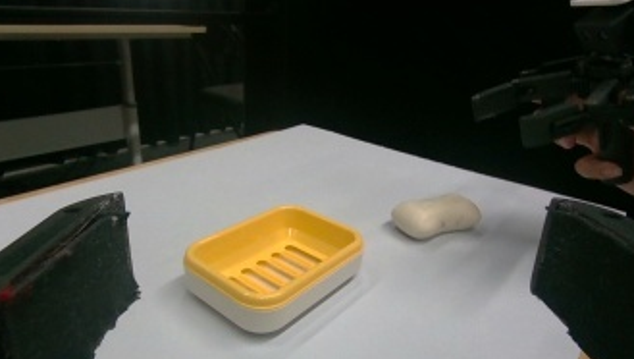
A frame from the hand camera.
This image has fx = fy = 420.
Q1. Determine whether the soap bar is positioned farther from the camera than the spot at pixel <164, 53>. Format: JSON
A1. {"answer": false}

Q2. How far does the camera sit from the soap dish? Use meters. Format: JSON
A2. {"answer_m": 0.341}

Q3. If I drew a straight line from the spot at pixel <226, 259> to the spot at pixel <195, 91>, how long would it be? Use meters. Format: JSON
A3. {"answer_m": 2.192}

